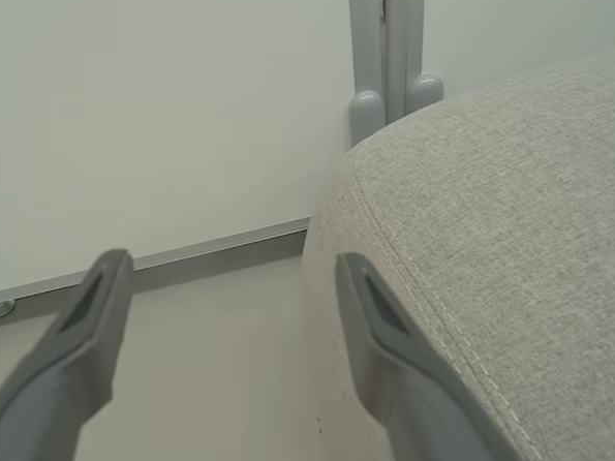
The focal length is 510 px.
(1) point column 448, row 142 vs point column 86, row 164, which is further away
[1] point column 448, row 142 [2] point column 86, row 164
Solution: 2
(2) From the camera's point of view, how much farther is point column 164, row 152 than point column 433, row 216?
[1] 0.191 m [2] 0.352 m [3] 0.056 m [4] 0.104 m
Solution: 2
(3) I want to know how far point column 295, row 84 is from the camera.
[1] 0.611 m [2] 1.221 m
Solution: 1
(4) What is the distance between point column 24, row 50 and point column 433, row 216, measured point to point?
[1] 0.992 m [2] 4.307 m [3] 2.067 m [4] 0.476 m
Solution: 4
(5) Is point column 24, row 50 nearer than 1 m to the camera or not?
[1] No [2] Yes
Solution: 2
